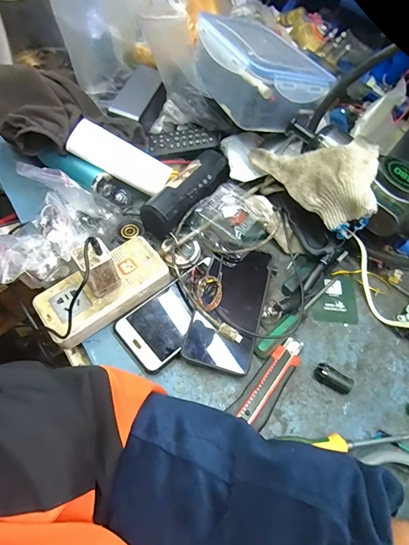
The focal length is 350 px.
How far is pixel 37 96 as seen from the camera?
454mm

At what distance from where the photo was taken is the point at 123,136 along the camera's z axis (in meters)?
0.491

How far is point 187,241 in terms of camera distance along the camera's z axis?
17.74 inches

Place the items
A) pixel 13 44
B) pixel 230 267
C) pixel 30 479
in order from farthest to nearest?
pixel 13 44, pixel 230 267, pixel 30 479

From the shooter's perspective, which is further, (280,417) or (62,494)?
(280,417)

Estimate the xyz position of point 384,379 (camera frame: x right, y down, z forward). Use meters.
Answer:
(0.201, 0.120, 0.387)

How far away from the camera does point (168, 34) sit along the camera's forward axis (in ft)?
1.441

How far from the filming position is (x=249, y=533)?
0.209 metres

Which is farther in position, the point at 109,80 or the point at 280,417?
the point at 109,80

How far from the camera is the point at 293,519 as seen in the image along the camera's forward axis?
204 mm

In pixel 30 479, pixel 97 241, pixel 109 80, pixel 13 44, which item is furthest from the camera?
pixel 13 44

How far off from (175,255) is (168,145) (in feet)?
0.663

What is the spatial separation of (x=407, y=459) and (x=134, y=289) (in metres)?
0.318

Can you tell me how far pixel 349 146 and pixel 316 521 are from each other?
0.366m

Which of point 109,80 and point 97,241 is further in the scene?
point 109,80

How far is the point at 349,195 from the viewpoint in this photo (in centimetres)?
39.0

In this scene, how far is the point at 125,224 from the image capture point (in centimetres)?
46.0

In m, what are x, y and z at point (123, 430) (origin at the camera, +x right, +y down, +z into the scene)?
(-0.062, 0.120, 0.263)

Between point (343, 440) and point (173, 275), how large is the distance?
0.255 metres

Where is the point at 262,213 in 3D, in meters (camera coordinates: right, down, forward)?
(0.076, -0.078, 0.454)

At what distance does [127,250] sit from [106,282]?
62mm

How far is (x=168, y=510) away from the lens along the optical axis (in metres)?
0.230

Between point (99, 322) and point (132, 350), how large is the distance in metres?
0.049
